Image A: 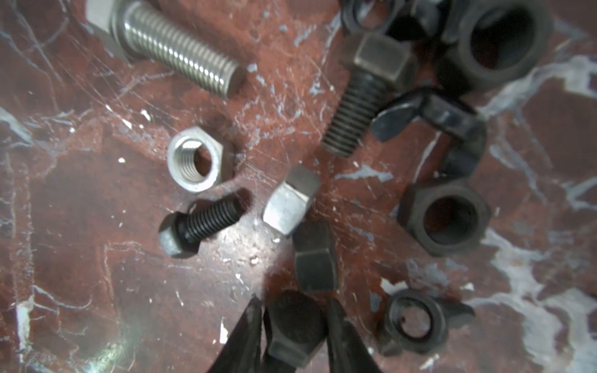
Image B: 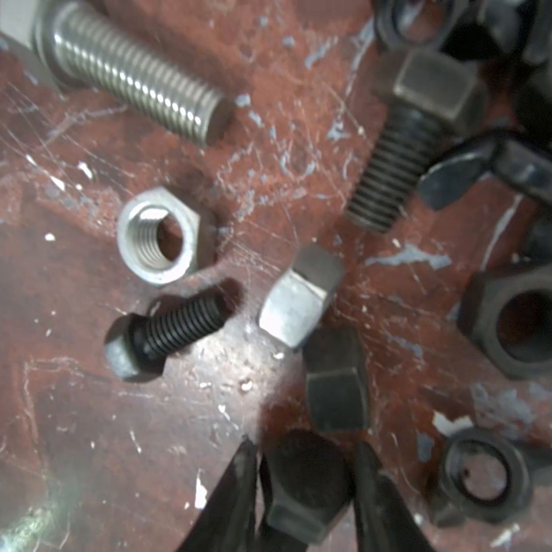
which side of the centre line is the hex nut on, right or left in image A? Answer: left
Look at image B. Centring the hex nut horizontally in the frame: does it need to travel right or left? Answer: right
